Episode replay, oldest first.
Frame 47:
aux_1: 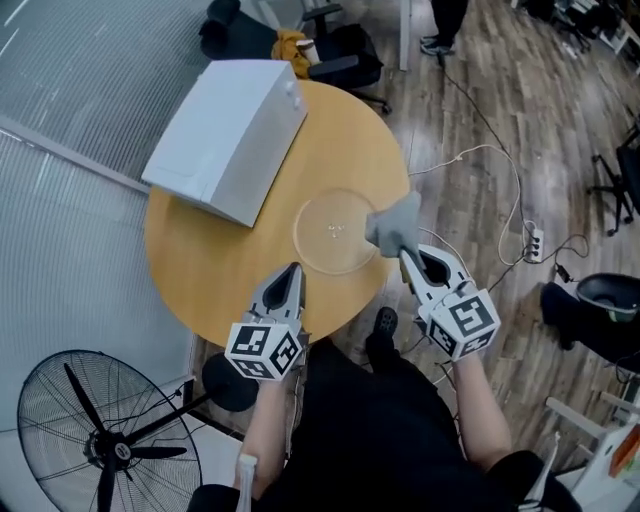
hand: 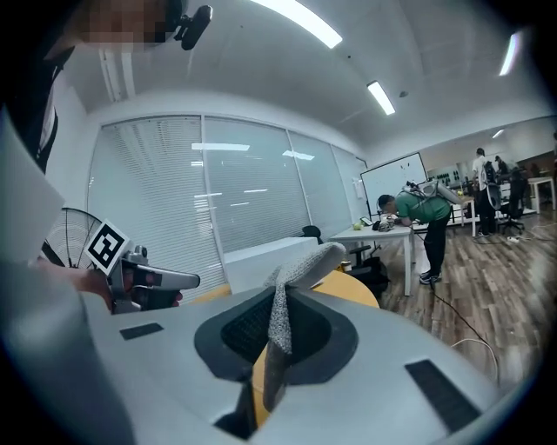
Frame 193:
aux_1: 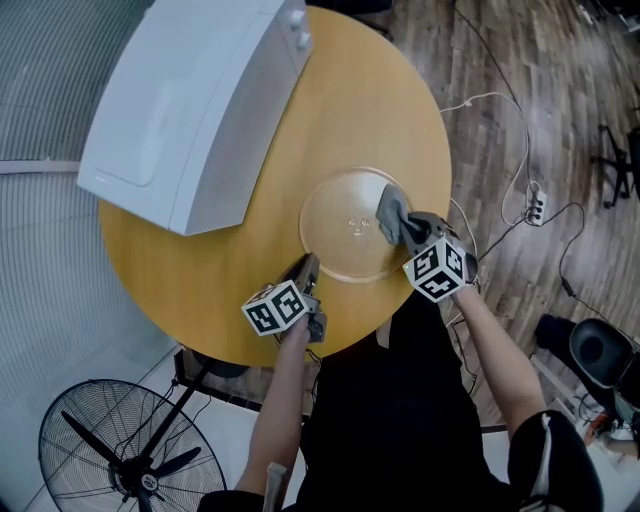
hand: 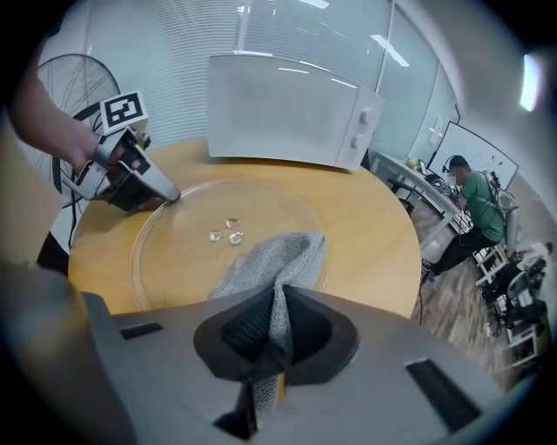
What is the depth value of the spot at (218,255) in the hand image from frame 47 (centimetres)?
101
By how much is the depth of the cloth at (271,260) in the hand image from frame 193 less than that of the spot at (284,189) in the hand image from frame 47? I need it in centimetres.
135
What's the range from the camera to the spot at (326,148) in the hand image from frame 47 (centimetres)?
215
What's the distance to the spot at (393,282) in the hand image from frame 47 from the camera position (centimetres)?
132
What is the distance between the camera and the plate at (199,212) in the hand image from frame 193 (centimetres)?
18
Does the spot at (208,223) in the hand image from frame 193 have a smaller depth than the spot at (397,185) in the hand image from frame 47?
yes
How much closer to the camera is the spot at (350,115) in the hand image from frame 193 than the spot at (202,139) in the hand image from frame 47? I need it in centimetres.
78
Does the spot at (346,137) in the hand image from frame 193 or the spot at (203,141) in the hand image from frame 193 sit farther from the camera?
spot at (203,141) in the hand image from frame 193
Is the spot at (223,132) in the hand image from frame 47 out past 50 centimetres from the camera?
yes
